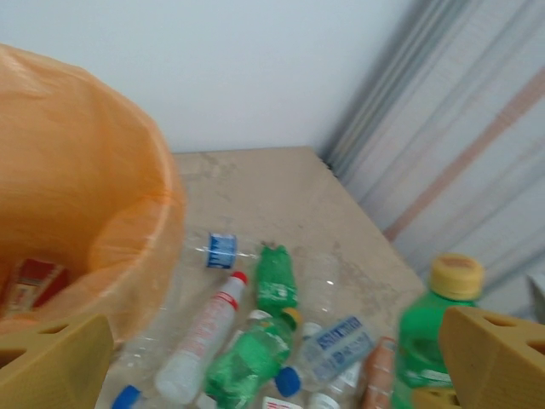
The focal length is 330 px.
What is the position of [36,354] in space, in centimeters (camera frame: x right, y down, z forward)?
(-4.8, 3.1, 6.8)

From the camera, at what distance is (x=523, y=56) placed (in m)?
0.609

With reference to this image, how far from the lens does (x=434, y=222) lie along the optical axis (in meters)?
0.774

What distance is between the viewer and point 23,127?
0.993ft

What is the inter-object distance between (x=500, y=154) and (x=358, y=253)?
345 millimetres

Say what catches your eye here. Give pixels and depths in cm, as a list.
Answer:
- red cap [239, 277]: 53.0 cm
- blue label [339, 342]: 43.8 cm
- bin [94, 197]: 34.5 cm

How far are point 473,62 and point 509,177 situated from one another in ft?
0.806

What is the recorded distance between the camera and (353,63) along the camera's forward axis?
79.7 cm

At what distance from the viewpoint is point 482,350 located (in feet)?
0.245

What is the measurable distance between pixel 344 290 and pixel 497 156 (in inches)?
16.15

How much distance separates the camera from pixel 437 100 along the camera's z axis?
29.02 inches

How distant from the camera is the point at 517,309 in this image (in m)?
0.662

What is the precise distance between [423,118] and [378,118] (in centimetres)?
11.5

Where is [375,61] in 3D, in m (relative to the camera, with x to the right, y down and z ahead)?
(0.268, -0.354, 0.832)

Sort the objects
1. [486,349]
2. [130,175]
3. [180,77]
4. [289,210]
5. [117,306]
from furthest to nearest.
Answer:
[289,210] → [180,77] → [130,175] → [117,306] → [486,349]

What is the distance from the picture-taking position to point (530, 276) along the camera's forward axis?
2.098 feet

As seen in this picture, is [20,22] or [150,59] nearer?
[20,22]

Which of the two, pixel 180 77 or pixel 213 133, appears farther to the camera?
pixel 213 133
